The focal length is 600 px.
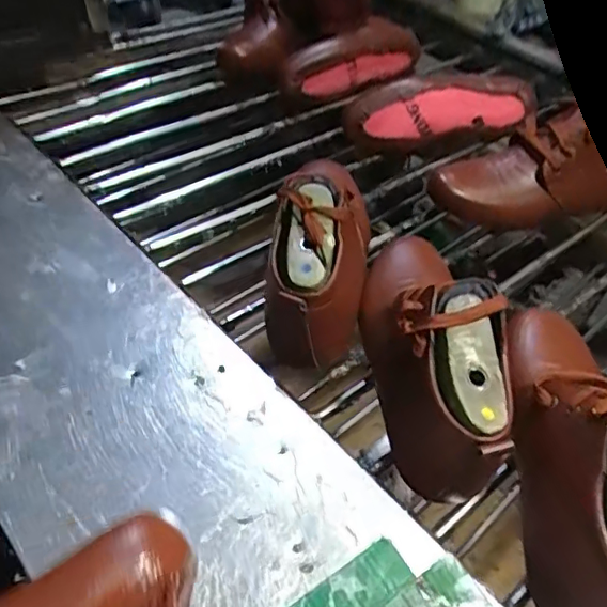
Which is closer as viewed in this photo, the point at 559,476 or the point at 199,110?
the point at 559,476

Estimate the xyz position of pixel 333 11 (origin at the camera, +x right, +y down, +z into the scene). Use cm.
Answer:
(4.4, -42.4, 86.3)

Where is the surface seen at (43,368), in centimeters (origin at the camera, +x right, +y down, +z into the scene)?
(-20.9, 5.2, 47.7)

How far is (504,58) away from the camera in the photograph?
3.454 feet

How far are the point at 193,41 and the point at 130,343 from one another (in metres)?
0.533

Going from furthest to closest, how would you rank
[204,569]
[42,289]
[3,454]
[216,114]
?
[216,114], [42,289], [3,454], [204,569]

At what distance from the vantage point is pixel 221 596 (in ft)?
1.183

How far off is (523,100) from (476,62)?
0.789ft

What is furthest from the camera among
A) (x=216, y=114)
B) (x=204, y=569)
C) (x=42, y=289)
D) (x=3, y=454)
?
(x=216, y=114)

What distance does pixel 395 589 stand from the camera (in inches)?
14.19

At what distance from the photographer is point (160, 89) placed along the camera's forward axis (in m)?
0.824

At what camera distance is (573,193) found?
705 mm

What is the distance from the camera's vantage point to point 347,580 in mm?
363

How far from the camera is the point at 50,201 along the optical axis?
61.8 centimetres

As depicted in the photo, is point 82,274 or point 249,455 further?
point 82,274

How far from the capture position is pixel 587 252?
111.0 cm

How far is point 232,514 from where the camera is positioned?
0.400 m

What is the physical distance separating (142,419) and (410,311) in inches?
8.53

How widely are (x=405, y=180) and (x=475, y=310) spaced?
15.04 inches

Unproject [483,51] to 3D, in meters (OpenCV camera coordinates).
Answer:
(0.318, -0.444, 1.051)

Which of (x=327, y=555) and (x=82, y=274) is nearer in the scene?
(x=327, y=555)

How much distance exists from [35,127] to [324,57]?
0.394m

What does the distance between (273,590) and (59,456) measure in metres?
0.175
